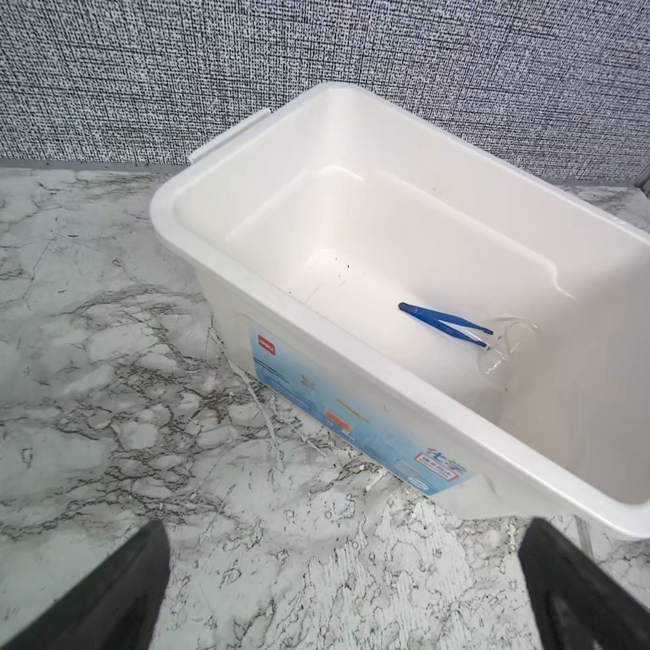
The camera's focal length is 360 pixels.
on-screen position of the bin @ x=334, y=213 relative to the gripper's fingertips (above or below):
Above.
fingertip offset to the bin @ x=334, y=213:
Left by 0.5cm, up by 1.7cm and forward by 36.3cm.
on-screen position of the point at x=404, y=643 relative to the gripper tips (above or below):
Below.
